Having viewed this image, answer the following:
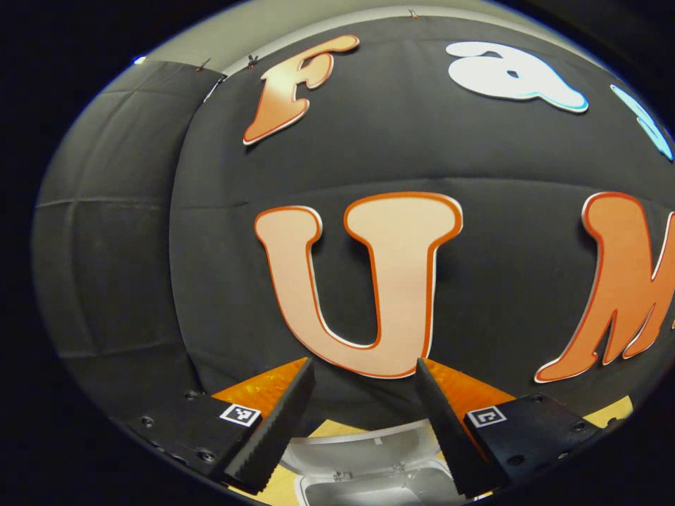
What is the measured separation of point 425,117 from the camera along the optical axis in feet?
0.765

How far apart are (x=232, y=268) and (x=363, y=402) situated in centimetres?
41.4

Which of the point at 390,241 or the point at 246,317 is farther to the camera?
the point at 246,317

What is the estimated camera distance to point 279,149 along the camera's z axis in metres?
0.358

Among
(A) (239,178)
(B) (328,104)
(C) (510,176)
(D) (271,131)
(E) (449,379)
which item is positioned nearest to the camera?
(E) (449,379)

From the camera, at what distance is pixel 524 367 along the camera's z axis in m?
0.197

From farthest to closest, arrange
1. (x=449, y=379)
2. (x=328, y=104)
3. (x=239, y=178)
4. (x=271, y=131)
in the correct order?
1. (x=239, y=178)
2. (x=271, y=131)
3. (x=328, y=104)
4. (x=449, y=379)

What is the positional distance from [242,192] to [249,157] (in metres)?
0.087

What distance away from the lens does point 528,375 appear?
0.191 metres

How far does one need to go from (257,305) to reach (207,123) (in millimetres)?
602

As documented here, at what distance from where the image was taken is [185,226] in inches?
19.22

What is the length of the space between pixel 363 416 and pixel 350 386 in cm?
10.4

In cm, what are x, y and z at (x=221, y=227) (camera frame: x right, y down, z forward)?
(-26.1, -6.5, 45.6)

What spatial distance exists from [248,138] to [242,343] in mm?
519

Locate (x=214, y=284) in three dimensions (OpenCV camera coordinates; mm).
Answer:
(-292, 81, 471)

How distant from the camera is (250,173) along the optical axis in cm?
39.8

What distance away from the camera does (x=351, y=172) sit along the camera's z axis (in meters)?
0.292

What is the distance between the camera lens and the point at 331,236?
320 millimetres

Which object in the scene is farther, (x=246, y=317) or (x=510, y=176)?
(x=246, y=317)

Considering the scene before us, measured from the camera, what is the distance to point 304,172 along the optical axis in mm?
333

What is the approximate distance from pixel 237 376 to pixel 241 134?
708mm

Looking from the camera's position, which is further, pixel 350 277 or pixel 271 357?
pixel 271 357

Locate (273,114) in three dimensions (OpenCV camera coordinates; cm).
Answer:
(-13.6, -30.8, 35.5)
